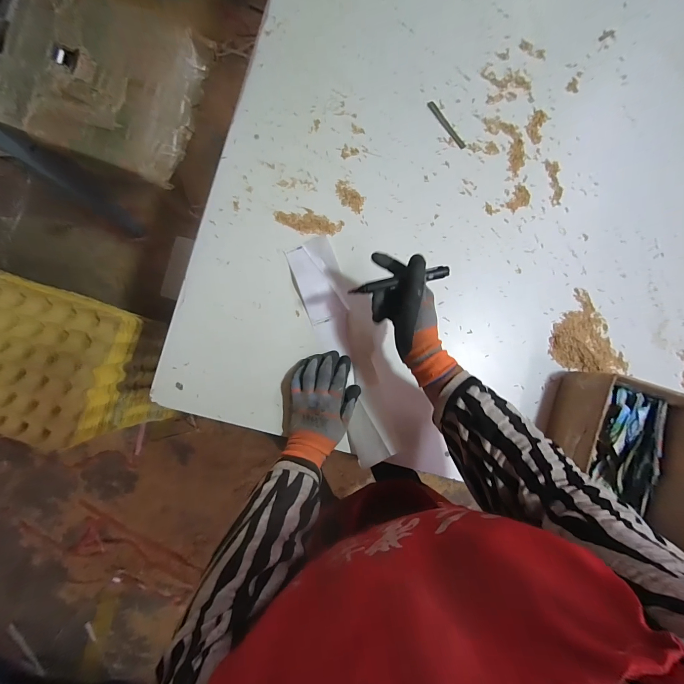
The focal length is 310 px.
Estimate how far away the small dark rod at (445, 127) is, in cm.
53.9
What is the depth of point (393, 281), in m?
0.400
